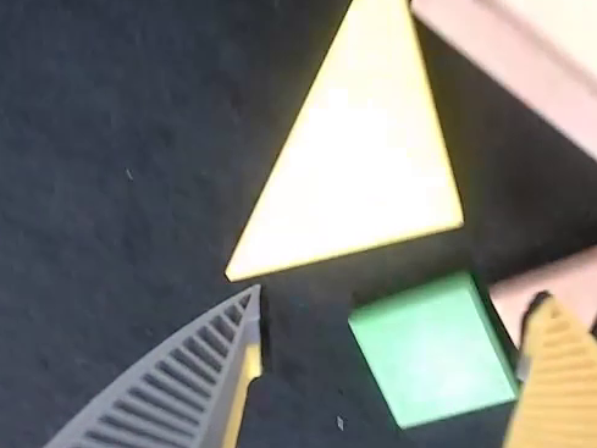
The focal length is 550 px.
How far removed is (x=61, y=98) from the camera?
15.9 cm

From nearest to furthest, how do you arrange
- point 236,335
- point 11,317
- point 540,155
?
point 236,335
point 540,155
point 11,317

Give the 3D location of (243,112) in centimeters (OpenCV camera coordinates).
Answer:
(-1.5, -3.0, 14.8)

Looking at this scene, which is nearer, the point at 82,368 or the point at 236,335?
the point at 236,335

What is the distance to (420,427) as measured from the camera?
6.48 inches

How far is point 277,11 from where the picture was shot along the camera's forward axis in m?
0.138

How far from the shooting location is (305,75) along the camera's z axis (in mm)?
141

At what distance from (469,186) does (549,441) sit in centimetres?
7.0

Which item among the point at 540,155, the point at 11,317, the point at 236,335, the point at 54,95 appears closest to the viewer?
the point at 236,335

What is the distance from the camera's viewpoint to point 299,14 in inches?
5.37

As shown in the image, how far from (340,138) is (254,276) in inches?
1.95

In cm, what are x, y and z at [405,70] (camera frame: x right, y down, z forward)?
(2.5, -3.6, 13.0)

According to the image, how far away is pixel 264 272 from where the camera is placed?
0.528 ft

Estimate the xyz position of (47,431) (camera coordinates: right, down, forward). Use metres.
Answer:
(-0.091, 0.075, 0.201)

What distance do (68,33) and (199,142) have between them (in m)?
0.046

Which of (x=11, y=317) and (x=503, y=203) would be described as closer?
(x=503, y=203)

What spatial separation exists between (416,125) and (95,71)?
8.9 centimetres

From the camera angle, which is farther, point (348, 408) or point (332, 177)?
point (348, 408)

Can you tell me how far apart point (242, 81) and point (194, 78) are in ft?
0.044

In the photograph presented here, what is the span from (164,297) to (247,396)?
0.041 m

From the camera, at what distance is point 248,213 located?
156 millimetres

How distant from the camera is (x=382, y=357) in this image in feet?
0.501

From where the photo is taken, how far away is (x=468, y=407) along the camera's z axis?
15.2 centimetres
